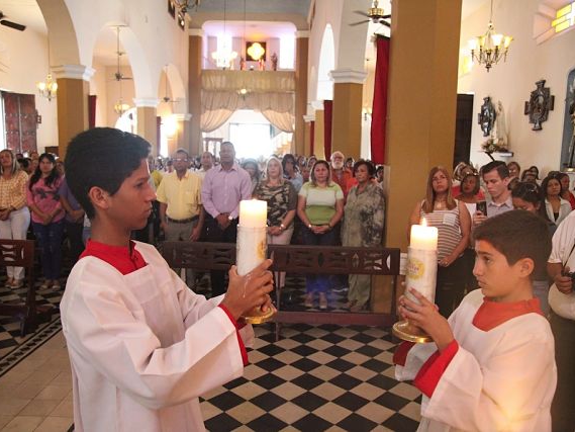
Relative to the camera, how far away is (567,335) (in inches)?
98.7

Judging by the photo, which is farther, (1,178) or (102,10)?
(102,10)

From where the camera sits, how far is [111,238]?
4.81 feet

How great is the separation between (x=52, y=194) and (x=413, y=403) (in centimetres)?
447

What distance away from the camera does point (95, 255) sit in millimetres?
1409

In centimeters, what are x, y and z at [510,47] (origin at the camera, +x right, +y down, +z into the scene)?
(467, -353, 1040)

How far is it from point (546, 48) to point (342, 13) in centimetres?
380

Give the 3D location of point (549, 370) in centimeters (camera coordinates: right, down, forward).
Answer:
(77, 45, 146)

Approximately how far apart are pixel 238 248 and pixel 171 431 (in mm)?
627

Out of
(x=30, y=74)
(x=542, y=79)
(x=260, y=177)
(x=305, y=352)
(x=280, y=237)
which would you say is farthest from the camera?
(x=30, y=74)

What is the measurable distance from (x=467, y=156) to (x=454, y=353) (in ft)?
38.8

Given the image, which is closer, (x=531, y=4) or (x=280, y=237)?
(x=280, y=237)

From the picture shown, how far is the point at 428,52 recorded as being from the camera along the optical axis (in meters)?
4.66

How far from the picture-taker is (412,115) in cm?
473

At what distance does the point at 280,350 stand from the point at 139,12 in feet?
33.5

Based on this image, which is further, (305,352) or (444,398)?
(305,352)

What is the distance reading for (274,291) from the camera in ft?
18.0

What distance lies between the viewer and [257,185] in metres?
5.58

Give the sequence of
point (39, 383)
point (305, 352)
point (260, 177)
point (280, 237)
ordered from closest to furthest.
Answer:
point (39, 383) < point (305, 352) < point (280, 237) < point (260, 177)

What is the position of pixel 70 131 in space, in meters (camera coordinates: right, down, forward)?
(-3.50, -1.37, 7.99)

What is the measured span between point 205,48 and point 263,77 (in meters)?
4.64

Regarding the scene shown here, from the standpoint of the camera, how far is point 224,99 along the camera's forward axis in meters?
19.2

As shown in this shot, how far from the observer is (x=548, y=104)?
344 inches
